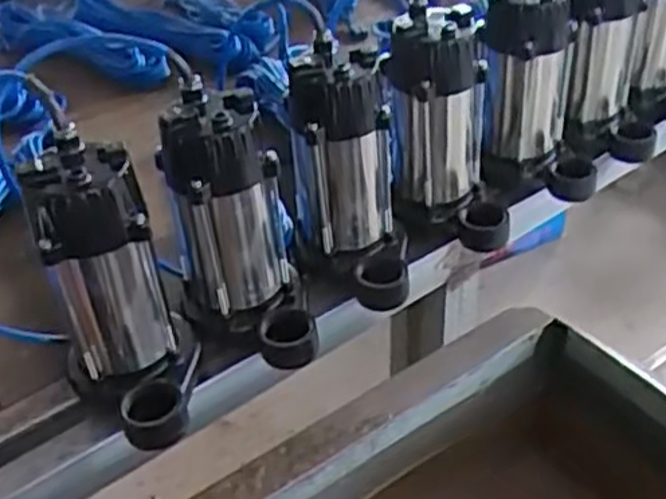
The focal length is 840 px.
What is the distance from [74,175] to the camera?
678mm

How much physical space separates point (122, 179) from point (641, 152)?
676mm

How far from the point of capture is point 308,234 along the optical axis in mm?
937

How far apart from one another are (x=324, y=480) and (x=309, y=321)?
0.151 metres

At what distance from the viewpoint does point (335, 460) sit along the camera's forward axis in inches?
29.34

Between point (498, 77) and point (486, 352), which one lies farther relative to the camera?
point (498, 77)

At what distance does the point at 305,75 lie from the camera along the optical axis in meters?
0.820

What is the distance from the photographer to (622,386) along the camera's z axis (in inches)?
32.25

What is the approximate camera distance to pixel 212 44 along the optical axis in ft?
4.568

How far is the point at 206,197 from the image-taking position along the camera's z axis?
0.745 m

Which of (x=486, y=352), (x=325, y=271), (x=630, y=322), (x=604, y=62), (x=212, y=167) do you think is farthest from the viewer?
(x=630, y=322)

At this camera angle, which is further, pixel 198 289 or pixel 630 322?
pixel 630 322

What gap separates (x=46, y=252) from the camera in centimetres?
68.9

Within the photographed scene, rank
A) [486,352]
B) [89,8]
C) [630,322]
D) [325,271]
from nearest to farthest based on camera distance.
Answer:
[486,352] < [325,271] < [89,8] < [630,322]

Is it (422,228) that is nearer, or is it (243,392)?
(243,392)

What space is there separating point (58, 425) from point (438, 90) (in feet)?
1.630

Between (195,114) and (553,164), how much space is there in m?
0.462

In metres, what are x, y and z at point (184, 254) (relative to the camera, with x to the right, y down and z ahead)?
(-0.152, 0.005, 0.870)

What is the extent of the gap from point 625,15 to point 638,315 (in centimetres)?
121.5

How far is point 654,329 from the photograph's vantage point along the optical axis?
2.049 meters

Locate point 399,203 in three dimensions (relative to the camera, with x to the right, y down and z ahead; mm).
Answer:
(76, -53, 958)

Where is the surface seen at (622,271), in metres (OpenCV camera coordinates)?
(0.738, 0.057, 2.138)

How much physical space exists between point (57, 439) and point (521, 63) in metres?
0.633
